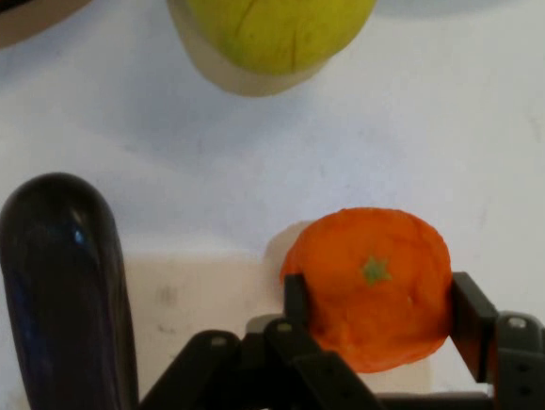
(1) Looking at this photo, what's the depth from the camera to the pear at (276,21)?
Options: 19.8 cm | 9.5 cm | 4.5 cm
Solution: 19.8 cm
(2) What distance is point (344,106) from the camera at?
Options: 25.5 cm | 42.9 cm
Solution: 25.5 cm
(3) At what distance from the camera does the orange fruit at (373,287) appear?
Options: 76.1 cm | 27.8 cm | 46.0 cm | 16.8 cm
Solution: 16.8 cm
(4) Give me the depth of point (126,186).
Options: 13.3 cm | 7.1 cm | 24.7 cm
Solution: 24.7 cm
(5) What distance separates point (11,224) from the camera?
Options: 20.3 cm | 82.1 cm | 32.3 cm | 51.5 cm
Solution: 20.3 cm
